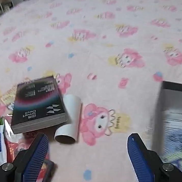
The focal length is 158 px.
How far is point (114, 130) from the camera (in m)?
0.289
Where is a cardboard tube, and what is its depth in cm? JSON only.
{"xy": [69, 121], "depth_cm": 28.8}
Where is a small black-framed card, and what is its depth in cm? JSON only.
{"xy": [44, 178], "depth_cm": 24.9}
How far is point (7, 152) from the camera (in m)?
0.274
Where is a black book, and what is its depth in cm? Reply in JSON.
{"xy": [38, 106], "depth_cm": 29.3}
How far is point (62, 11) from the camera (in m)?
0.726
